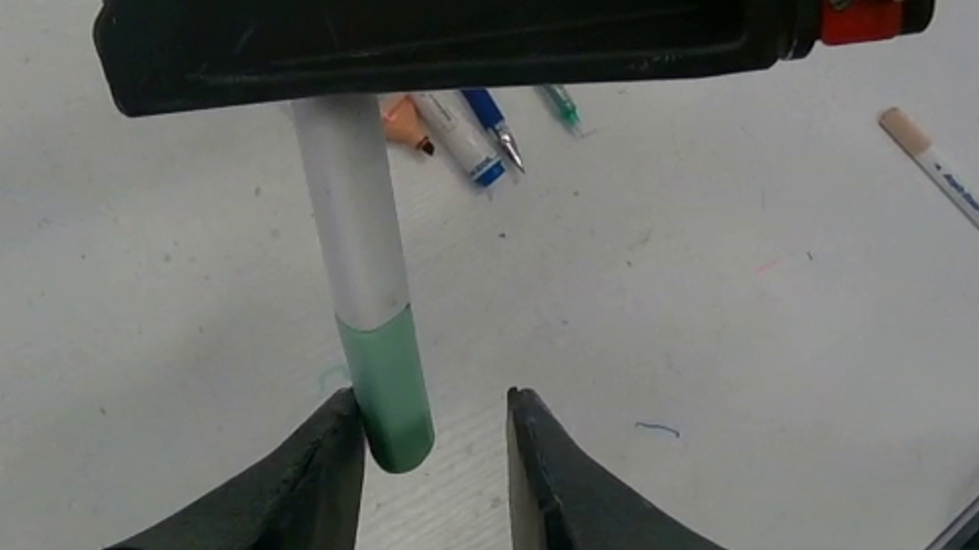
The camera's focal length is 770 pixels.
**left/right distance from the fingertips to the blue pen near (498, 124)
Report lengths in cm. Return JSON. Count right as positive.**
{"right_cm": 1.7}

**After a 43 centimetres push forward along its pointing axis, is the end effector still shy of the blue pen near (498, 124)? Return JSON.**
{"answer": false}

